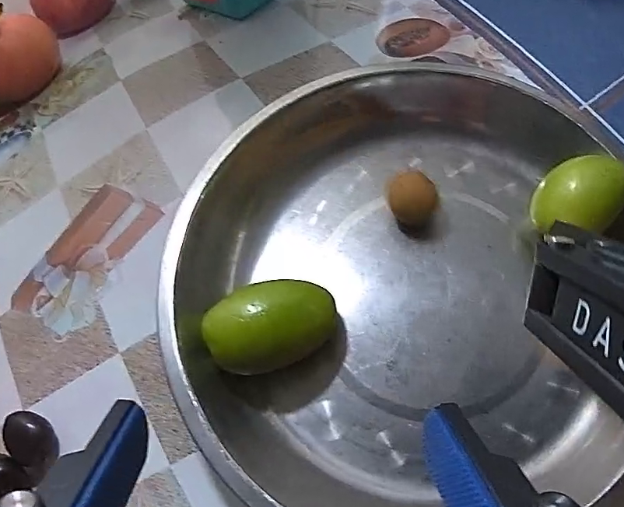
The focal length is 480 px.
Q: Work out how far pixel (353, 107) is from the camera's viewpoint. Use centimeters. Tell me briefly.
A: Along the camera's viewing axis, pixel (353, 107) is 24.1 cm out.
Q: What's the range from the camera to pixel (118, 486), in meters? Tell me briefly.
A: From the viewpoint of this photo, pixel (118, 486) is 0.083 m away.
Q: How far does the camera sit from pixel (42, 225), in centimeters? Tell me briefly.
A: Pixel (42, 225) is at a depth of 25.7 cm.
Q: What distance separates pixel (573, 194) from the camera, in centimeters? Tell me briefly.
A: Pixel (573, 194) lies at roughly 19.0 cm from the camera.
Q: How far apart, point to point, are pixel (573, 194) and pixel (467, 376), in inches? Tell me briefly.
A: distance from pixel (573, 194) to pixel (467, 376) is roughly 3.7 in
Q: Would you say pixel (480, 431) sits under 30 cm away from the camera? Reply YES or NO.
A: YES
